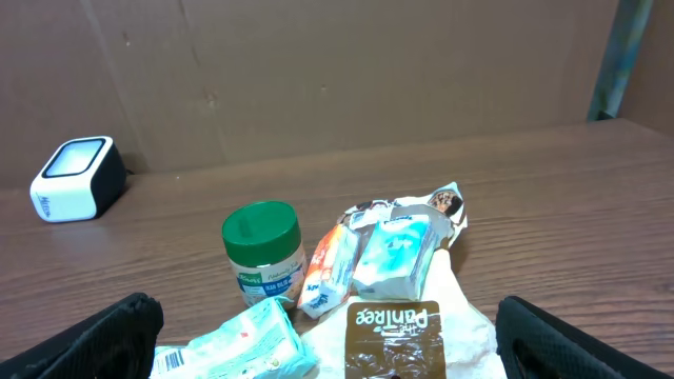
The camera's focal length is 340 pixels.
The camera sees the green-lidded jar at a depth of 0.29 meters.
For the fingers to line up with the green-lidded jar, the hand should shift 0.06 meters left.
